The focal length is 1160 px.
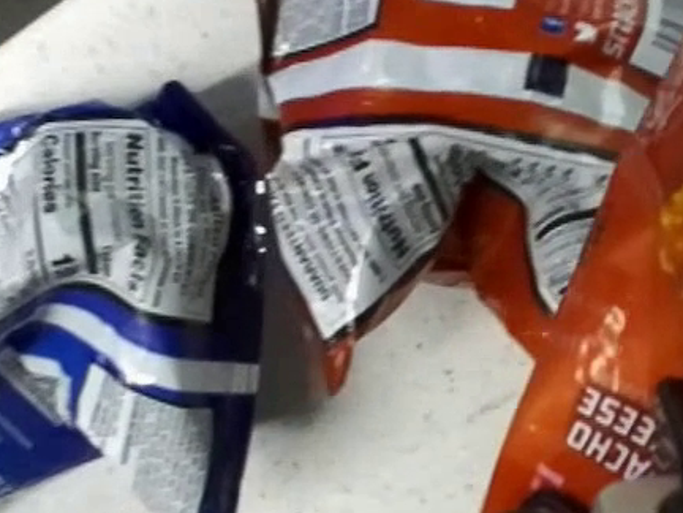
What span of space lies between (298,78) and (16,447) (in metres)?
0.128

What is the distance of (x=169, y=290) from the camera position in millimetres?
306

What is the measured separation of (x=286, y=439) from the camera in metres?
0.357

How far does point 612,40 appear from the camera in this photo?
0.924 feet

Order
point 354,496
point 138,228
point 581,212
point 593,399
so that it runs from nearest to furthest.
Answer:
point 593,399 → point 581,212 → point 138,228 → point 354,496

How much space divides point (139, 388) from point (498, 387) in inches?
4.06

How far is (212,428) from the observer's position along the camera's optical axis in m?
0.314

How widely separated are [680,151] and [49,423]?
8.43 inches

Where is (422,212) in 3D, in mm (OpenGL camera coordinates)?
(20, 10, -283)

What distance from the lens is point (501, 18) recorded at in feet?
0.940

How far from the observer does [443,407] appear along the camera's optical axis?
1.132 ft

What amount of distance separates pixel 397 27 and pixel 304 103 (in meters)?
0.030

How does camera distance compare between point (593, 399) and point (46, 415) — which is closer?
point (593, 399)

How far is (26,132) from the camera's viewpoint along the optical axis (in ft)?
1.025

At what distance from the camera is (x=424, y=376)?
1.127 ft

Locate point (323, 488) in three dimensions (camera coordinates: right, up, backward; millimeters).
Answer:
(-5, -72, -359)

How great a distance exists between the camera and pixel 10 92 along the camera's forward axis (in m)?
0.346

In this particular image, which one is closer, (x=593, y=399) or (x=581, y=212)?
(x=593, y=399)

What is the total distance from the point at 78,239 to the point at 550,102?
0.124 meters

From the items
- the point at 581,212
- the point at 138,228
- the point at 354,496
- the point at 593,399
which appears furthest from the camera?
the point at 354,496

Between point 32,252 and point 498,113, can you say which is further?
point 32,252

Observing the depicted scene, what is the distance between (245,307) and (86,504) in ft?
0.323

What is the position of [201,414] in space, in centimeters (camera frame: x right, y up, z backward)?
(-3.6, -4.2, -31.2)
